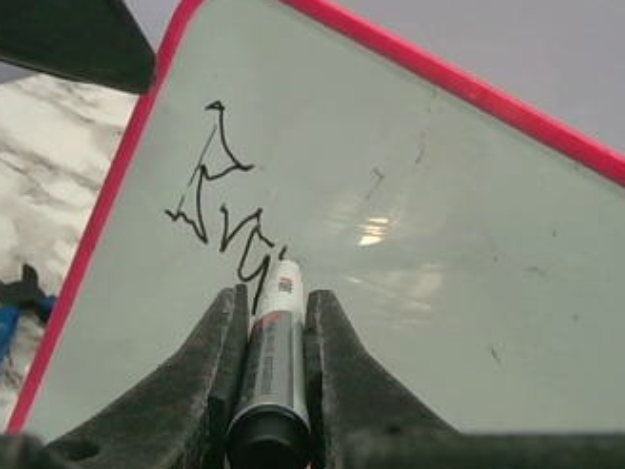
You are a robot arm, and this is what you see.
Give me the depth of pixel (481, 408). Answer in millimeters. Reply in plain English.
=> The estimated depth of pixel (481, 408) from the camera is 196 mm.
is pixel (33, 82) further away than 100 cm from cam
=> No
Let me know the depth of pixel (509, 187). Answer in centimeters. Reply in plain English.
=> The range from the camera to pixel (509, 187) is 18.7 cm.
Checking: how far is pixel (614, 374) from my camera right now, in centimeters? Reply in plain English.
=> The distance between the lens and pixel (614, 374) is 18.0 cm.
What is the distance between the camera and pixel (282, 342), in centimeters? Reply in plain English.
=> Looking through the camera, pixel (282, 342) is about 12.2 cm away.
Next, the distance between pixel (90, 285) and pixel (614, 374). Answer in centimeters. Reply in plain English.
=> A straight line from pixel (90, 285) to pixel (614, 374) would be 16.4 cm long.
